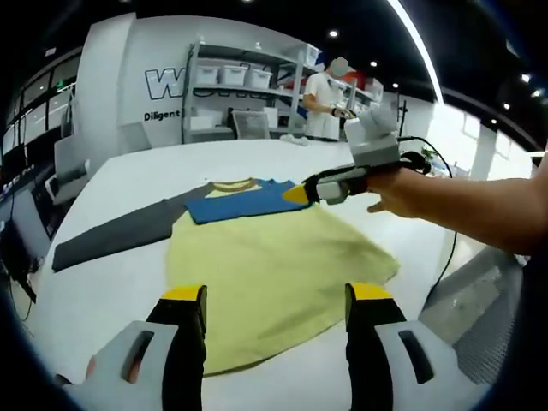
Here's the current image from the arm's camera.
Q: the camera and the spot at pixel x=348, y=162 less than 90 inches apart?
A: yes
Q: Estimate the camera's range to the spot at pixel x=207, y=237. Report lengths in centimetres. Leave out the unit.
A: 28.8
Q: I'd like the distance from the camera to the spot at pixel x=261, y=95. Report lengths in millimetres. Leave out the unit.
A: 2627
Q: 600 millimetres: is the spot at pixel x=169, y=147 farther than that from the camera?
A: yes
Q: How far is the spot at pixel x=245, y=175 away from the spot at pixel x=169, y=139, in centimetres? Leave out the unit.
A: 225.9
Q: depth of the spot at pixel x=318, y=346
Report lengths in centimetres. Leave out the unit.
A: 15.2
